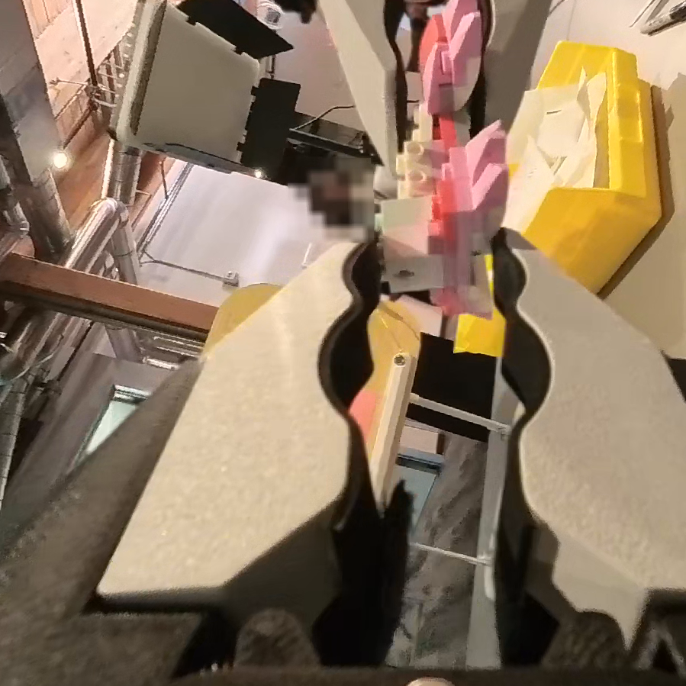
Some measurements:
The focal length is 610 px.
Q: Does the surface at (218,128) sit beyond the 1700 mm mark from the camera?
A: no
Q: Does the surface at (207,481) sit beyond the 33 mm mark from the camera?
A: yes
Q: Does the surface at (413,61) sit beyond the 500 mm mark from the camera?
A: no
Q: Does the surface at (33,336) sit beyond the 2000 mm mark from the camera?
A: yes
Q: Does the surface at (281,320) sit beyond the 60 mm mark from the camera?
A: yes
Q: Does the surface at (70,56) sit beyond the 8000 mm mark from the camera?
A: no
